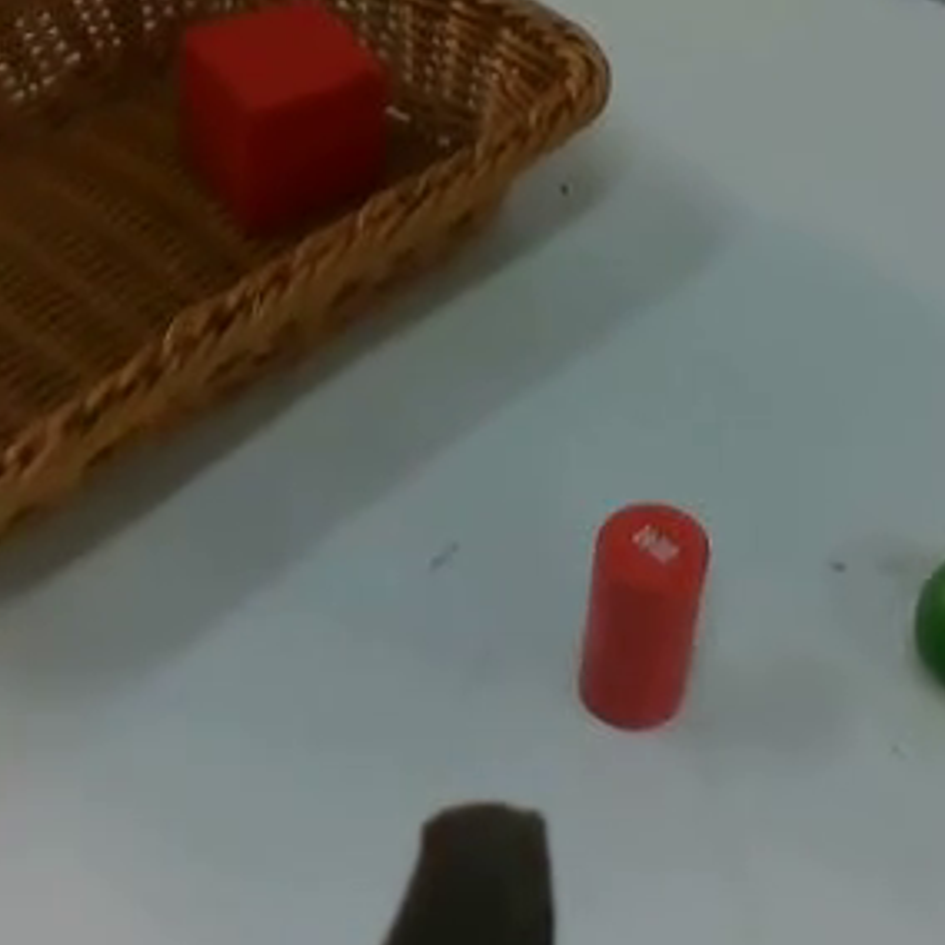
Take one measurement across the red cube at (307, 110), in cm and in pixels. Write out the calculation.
Actual size ≈ 7.3 cm
Opposite edges: (184, 141), (388, 90)
Size in pixels = √((388 - 184)² + (141 - 90)²) = 210 px
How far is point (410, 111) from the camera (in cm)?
72.1
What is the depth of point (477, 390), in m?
0.64
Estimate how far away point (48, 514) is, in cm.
58.6
